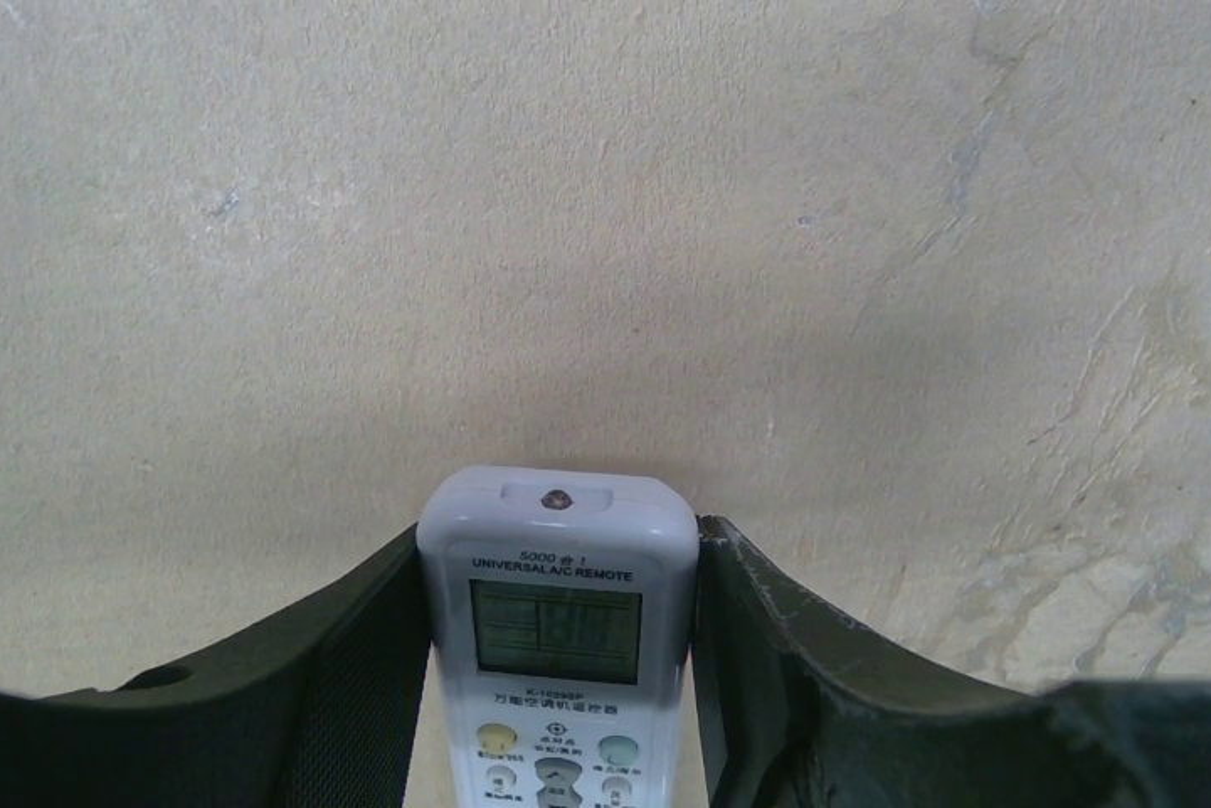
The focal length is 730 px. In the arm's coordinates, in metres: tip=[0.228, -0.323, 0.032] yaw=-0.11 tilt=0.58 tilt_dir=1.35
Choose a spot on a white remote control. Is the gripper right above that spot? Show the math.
White remote control: pixel (557, 640)
Spot straight below the gripper: (574, 529)
Gap right in the image ≈ -0.004 m
Gap up in the image ≈ -0.010 m
Image right, in the arm's axes = (cos(yaw), sin(yaw)) = (cos(-0.11), sin(-0.11)) = (0.994, -0.110)
Image up, in the arm's axes = (-sin(yaw), cos(yaw)) = (0.110, 0.994)
Move = gap right × image right + gap up × image up = -0.004 × (0.994, -0.110) + (-0.010) × (0.110, 0.994) = (-0.005, -0.010) m
New position = tip + move = (0.228, -0.323) + (-0.005, -0.010) = (0.223, -0.333) m
Length of the move = √((-0.005)² + (-0.010)²) = 0.011 m
Lined up (within 0.02 m)? 0.011 < 0.02, so yes
